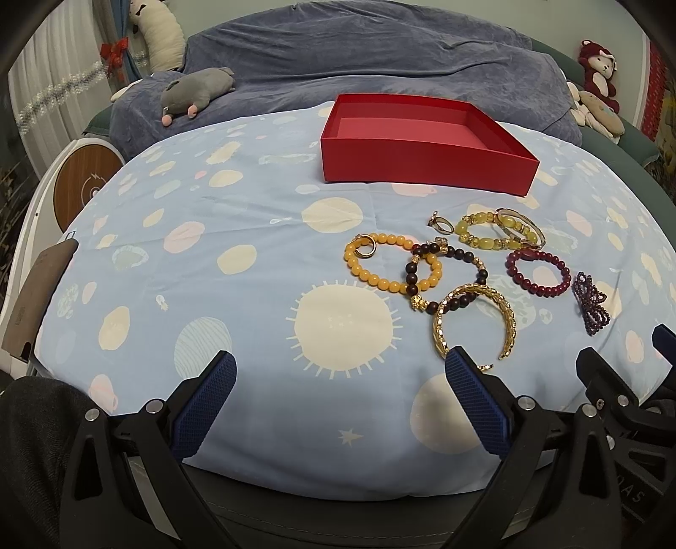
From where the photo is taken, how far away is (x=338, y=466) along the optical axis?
0.104 m

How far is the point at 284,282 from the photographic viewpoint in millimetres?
181

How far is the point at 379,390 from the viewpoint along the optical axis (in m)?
0.130

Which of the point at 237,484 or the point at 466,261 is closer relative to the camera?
the point at 237,484

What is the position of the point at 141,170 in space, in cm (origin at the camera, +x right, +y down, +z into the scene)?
(-39.2, -20.7, 37.7)

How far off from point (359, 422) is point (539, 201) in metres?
0.306

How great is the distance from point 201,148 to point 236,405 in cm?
44.4

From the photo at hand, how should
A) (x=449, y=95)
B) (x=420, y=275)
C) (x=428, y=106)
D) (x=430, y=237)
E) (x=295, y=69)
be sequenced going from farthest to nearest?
1. (x=295, y=69)
2. (x=449, y=95)
3. (x=428, y=106)
4. (x=430, y=237)
5. (x=420, y=275)

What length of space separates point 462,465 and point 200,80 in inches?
52.15

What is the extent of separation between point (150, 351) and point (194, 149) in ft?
1.317

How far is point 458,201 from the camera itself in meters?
0.231

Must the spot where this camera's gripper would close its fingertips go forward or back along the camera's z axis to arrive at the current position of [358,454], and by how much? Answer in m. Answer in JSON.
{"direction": "back", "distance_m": 0.023}

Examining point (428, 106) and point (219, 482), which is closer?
point (219, 482)

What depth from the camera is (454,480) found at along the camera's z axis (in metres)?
0.091

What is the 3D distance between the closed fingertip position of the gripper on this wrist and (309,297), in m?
0.049

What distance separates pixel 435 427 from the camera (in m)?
0.113

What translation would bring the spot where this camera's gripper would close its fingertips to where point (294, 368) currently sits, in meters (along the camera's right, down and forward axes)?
(-0.025, 0.020, 0.010)

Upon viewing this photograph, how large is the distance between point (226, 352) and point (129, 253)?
0.722ft

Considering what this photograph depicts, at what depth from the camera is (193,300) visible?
0.575ft

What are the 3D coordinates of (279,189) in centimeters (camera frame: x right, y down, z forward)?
(-6.1, -8.8, 25.8)

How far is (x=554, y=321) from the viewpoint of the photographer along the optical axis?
0.465ft

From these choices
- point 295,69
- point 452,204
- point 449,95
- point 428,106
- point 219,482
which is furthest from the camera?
point 295,69

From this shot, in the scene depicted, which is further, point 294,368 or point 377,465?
point 294,368

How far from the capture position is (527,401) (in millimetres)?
61

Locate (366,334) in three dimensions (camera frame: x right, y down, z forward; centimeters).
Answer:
(1.7, 3.6, 15.3)

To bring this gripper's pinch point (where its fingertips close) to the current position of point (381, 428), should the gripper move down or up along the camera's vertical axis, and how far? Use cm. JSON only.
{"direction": "down", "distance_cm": 4.4}

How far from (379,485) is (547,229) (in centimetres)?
27.1
